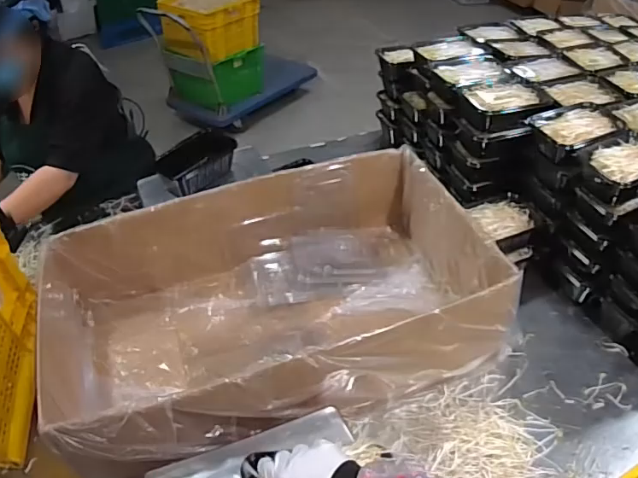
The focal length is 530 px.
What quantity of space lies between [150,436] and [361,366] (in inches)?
12.22

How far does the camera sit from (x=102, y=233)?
0.921 m

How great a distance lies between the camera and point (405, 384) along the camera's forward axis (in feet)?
2.593

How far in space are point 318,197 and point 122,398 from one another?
0.524 m

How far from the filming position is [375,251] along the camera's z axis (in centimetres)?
108.3

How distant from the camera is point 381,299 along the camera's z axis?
98.2cm

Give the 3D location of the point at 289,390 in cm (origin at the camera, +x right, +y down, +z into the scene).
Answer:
(-4.6, 20.4, 69.4)

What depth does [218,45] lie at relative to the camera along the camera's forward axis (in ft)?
8.593

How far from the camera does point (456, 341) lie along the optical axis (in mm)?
779

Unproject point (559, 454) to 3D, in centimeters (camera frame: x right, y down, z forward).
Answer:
(35.4, 34.7, 70.9)

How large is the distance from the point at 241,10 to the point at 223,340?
7.233 feet

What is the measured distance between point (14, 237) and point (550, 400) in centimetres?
109.7

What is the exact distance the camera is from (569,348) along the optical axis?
882 mm

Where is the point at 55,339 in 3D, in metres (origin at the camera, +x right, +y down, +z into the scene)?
(-0.446, 0.168, 0.787)

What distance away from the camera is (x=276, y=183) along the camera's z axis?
3.286 ft

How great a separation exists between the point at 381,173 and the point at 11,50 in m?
0.875

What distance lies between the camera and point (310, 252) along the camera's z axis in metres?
1.053
